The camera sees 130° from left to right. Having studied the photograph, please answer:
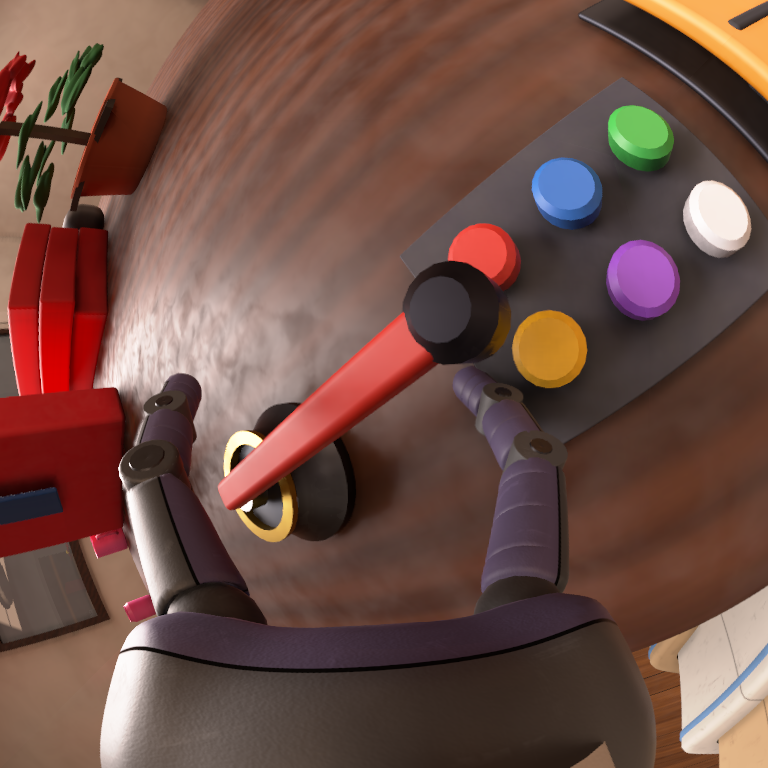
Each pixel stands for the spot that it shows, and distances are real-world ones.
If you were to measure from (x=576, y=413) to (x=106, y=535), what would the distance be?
1086mm

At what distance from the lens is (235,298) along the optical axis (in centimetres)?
25.3

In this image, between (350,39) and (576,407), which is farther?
(350,39)

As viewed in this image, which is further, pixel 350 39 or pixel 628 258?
pixel 350 39

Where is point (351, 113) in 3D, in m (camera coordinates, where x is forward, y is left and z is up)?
(0.178, 0.022, 0.185)

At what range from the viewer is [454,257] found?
0.406ft

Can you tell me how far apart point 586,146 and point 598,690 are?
0.17 m

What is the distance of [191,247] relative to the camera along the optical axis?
0.992 ft

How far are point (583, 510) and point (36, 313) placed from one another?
0.90 m

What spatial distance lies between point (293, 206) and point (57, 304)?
0.64m

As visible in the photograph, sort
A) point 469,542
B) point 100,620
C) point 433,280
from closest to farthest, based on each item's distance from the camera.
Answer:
point 433,280
point 469,542
point 100,620

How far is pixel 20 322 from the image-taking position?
40.5 centimetres

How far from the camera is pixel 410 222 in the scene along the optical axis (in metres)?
0.16

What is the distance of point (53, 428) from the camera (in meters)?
0.37

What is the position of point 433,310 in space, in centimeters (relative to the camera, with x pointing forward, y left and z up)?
(8.8, -1.3, 2.0)

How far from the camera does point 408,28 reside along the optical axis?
145mm

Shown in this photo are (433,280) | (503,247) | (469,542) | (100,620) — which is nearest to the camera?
(433,280)

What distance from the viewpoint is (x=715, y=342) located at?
0.09m

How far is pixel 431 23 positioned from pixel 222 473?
1.353ft

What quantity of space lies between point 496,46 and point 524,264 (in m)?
0.15

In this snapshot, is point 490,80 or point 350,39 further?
point 350,39

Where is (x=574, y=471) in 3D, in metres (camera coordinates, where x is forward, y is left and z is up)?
(0.128, -0.084, -0.038)

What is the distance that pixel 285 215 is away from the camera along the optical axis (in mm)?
215
